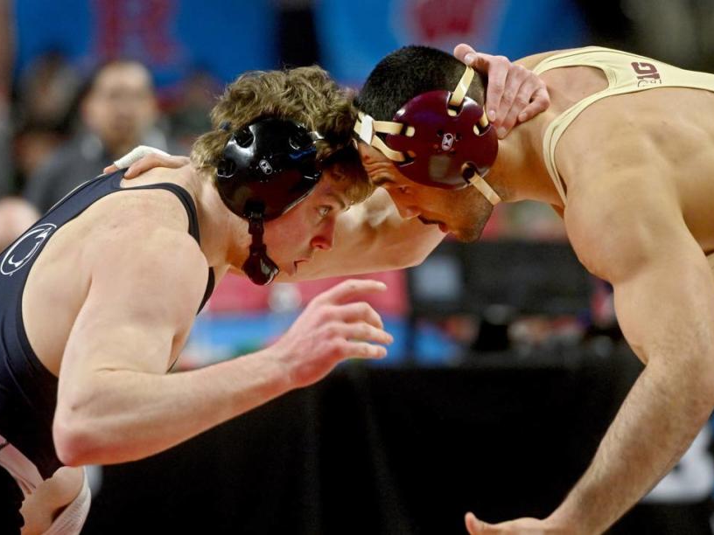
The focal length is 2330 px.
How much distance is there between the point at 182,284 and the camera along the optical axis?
5.20 meters

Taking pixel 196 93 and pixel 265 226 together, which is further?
pixel 196 93

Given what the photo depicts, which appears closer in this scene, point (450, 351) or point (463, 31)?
point (450, 351)

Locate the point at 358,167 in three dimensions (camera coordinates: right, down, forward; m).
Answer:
(0.00, -0.29, 6.82)

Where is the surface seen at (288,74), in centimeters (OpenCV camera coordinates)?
(-20, -55, 668)

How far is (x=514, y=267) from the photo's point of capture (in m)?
12.8

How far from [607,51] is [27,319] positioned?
6.92ft

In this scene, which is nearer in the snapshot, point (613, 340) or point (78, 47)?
point (613, 340)

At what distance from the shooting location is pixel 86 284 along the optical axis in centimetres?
536

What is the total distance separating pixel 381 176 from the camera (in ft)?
22.2

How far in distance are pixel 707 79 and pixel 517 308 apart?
588 cm

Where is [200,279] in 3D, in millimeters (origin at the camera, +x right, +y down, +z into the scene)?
(-358, 27, 5344)

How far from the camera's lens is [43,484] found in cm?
635

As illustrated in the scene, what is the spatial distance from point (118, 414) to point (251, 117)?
5.40ft

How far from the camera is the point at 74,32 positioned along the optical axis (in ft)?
56.0

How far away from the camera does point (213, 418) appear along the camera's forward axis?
4.98 m

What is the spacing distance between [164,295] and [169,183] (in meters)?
0.93

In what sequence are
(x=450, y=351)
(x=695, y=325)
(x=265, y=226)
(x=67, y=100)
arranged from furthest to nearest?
1. (x=67, y=100)
2. (x=450, y=351)
3. (x=265, y=226)
4. (x=695, y=325)

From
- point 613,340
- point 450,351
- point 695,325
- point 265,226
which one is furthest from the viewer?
point 450,351

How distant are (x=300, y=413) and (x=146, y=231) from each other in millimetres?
4064

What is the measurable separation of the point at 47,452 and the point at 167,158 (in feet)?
3.34

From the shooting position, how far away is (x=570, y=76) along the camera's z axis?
6648 mm

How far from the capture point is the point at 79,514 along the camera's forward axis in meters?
6.66
